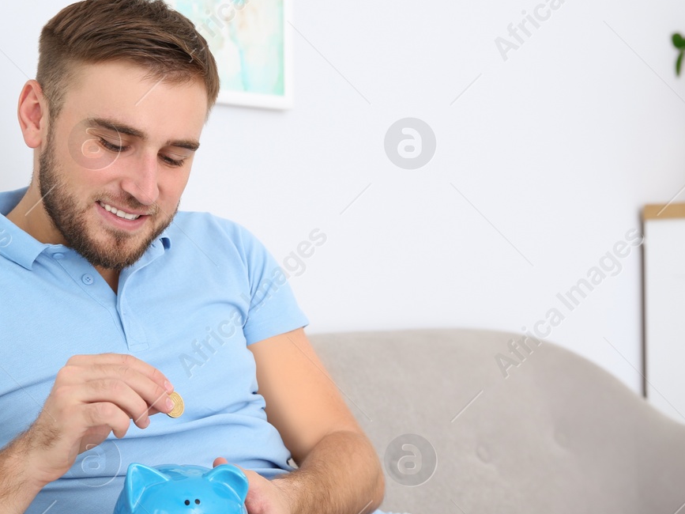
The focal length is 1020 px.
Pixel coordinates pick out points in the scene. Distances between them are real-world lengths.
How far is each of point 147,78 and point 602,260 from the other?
172 cm

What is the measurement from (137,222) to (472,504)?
0.87 m

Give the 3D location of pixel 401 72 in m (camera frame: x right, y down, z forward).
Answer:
(0.12, -0.37, 2.11)

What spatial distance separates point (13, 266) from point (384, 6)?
1130mm

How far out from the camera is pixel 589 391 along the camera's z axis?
2.06m

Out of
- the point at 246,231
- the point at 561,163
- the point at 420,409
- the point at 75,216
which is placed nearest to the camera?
the point at 75,216

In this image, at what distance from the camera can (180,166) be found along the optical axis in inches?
49.5

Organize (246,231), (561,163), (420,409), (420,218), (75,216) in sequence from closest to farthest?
(75,216), (246,231), (420,409), (420,218), (561,163)

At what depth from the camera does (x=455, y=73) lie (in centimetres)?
224

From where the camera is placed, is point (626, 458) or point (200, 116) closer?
point (200, 116)

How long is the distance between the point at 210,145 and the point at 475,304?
2.62 feet

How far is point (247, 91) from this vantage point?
178cm

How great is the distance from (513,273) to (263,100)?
84cm

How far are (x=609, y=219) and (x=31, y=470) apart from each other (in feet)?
6.65

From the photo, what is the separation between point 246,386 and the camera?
1.32 m

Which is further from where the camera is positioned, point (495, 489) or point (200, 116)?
point (495, 489)

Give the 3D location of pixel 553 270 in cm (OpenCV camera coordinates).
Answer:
(50, 3, 249)

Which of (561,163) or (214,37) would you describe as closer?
(214,37)

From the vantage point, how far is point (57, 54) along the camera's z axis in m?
1.23

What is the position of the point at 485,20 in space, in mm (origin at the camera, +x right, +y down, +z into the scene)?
(313, -521, 2323)

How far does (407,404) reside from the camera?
1768mm

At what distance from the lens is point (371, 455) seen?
134cm

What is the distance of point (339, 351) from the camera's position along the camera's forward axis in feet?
5.65
